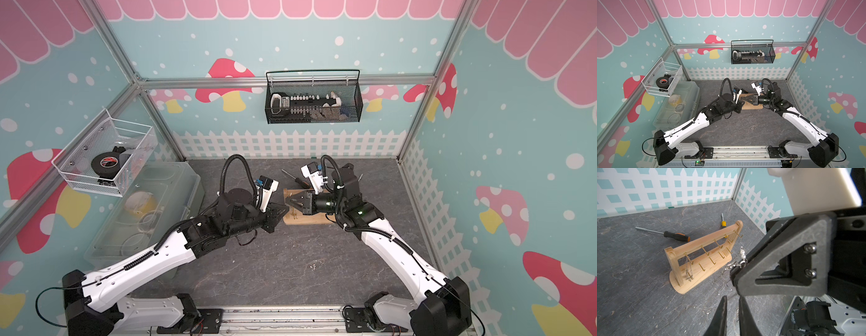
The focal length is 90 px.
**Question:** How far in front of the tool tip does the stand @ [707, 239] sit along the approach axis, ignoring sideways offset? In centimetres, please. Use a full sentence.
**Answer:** The stand @ [707, 239] lies ahead of the gripper tips, along the gripper axis, by 16.3 centimeters.

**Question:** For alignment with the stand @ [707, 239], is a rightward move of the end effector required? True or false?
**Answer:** false

